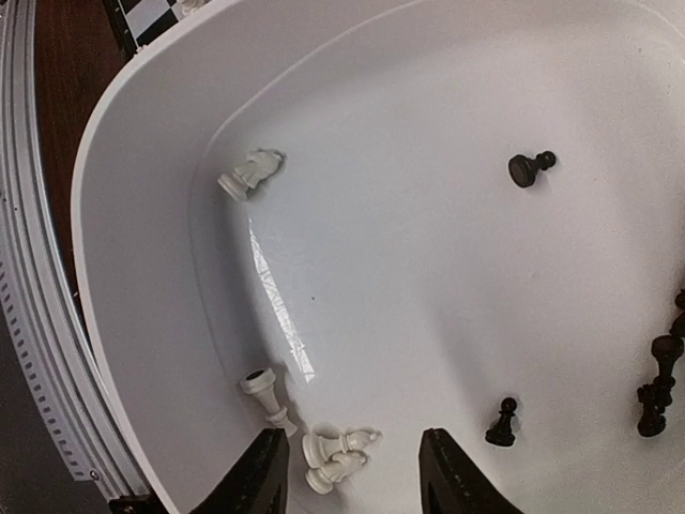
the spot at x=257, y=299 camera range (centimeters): 19
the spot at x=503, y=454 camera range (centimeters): 16
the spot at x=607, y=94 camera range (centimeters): 15
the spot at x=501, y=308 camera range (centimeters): 16
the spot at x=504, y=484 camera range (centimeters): 16
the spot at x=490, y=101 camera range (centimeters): 16
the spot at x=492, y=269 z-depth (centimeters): 16
